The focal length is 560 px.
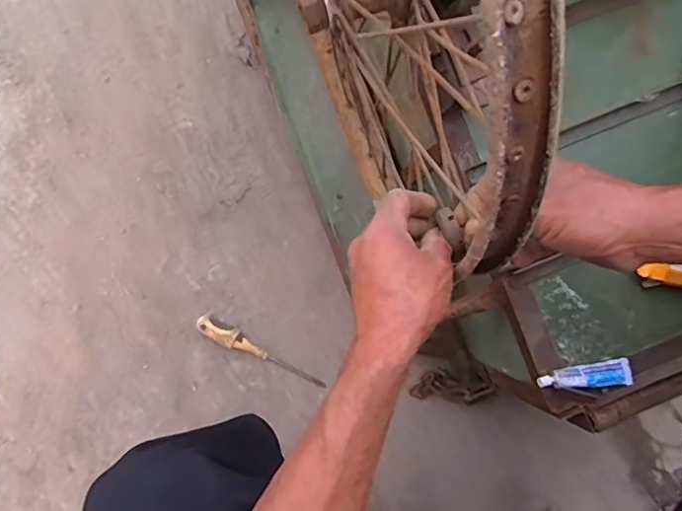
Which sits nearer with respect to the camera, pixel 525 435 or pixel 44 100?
pixel 525 435

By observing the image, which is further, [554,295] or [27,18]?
[27,18]

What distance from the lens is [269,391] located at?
868 millimetres

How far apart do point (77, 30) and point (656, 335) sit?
1029 millimetres

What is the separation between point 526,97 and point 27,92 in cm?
94.6

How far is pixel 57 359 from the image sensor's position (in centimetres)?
85.4

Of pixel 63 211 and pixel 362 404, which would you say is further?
pixel 63 211

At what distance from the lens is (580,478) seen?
86.4cm

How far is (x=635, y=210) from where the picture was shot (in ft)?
1.177

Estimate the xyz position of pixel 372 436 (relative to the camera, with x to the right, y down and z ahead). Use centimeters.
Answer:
(2.1, 12.1, 37.6)

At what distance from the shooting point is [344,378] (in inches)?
15.14

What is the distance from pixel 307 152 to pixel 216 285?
0.261 meters

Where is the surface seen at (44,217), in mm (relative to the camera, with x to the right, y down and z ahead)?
(-479, -61, 910)

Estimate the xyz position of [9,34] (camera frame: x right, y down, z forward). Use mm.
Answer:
(-586, -391, 994)

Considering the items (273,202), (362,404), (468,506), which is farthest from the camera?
(273,202)

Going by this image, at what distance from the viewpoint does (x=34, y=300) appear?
2.858ft

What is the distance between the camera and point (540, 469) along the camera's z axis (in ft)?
2.808

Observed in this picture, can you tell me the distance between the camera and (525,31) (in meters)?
0.286

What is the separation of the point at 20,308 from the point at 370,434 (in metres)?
0.711

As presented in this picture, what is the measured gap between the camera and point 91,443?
2.727 ft

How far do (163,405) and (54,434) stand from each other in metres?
0.162

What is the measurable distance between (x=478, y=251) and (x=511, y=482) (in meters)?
0.596

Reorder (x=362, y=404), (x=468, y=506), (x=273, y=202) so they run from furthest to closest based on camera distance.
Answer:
1. (x=273, y=202)
2. (x=468, y=506)
3. (x=362, y=404)
